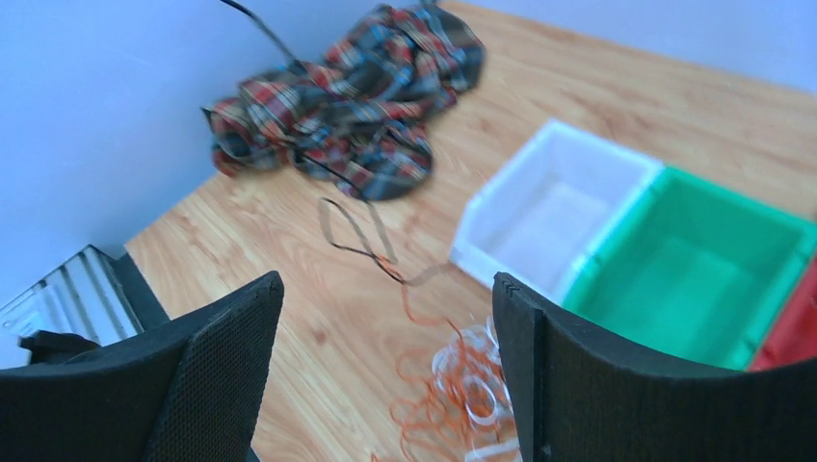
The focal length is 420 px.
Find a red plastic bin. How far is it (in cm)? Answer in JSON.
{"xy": [790, 346], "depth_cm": 29.6}
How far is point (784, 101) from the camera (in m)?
0.484
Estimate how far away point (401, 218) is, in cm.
51.1
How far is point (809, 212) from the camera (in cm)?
40.4
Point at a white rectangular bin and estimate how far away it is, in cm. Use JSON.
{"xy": [542, 214], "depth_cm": 46.6}
